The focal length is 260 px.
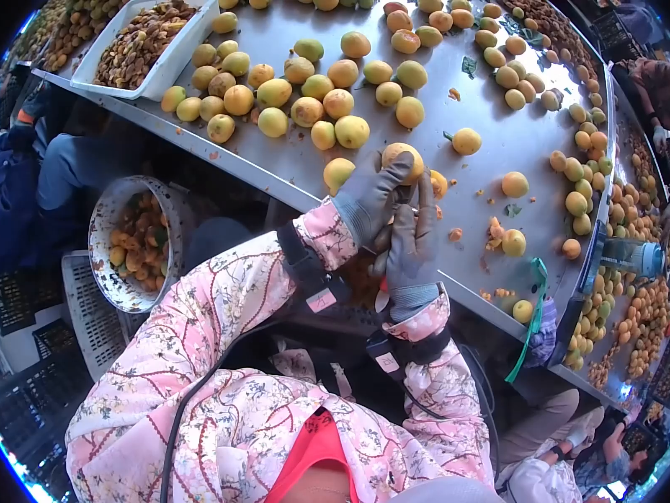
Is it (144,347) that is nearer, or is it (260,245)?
(144,347)

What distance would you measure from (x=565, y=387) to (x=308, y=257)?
0.789 metres

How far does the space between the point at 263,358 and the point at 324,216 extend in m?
0.270

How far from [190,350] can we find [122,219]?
1.835ft

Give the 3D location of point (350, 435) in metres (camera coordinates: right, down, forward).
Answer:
(0.015, 0.188, 0.215)

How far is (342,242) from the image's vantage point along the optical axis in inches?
10.34

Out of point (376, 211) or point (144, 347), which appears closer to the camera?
point (144, 347)

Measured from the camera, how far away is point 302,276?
0.877 feet

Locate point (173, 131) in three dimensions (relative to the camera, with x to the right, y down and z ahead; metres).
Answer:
(-0.254, -0.187, 0.313)

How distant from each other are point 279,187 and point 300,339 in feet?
2.068

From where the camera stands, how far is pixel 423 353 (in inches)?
10.59

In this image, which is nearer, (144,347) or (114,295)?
(144,347)

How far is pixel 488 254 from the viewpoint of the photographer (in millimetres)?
397

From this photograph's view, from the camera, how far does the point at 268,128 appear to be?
0.337m

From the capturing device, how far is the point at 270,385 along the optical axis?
259mm

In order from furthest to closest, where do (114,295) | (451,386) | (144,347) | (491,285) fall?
(114,295) → (491,285) → (451,386) → (144,347)

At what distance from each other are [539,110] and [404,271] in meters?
0.524

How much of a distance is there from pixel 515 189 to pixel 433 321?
290 mm

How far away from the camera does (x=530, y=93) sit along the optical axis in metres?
0.329

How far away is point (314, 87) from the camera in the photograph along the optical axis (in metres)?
0.331

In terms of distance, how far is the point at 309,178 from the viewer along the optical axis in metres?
0.394

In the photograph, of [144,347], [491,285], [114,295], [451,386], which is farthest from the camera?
[114,295]

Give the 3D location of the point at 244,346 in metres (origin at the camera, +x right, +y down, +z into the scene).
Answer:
(-0.128, 0.134, 0.331)
